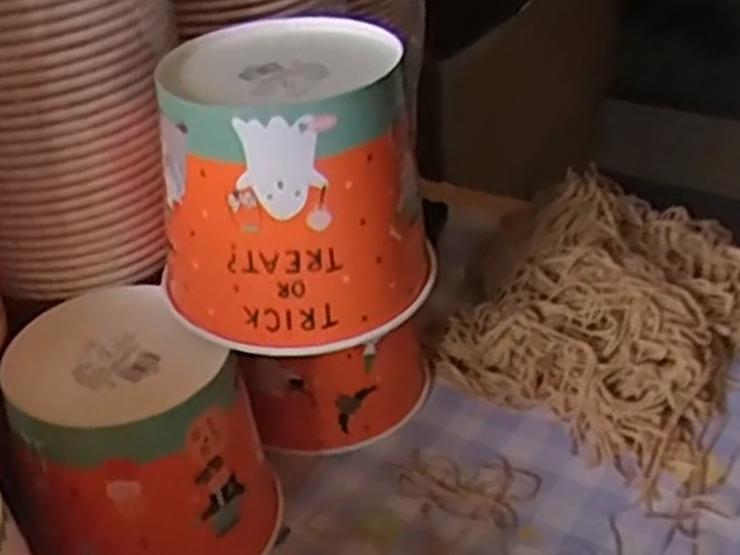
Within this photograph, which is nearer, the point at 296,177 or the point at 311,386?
the point at 296,177

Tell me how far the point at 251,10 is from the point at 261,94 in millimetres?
159

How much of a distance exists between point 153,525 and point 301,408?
15.4 cm

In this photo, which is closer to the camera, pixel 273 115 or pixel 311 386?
pixel 273 115

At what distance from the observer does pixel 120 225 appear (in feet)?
1.776

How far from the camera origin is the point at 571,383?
642 millimetres

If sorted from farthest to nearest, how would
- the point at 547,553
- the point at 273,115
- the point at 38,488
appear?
the point at 547,553 > the point at 38,488 > the point at 273,115

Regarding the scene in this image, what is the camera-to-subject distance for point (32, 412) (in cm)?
45.6

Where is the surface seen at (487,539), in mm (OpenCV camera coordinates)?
(69, 157, 562)

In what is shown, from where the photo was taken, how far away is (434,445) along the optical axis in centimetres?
63.6

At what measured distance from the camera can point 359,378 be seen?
0.608 m

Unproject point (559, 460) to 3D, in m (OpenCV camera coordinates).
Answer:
(0.123, 0.121, 0.622)

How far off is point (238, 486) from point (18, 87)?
0.253m

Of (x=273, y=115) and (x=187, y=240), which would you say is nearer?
(x=273, y=115)

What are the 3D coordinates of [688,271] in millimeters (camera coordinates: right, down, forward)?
(239, -5, 736)

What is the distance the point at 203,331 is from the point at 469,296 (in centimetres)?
31.1

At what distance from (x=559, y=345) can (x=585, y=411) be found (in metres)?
0.047

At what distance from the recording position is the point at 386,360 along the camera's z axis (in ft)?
2.038

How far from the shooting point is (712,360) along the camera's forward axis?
66.0 centimetres

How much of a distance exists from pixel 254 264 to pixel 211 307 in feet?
0.148

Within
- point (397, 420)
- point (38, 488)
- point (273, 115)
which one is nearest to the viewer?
point (273, 115)

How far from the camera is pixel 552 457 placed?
0.624m

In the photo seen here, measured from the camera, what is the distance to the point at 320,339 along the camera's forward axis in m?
0.491
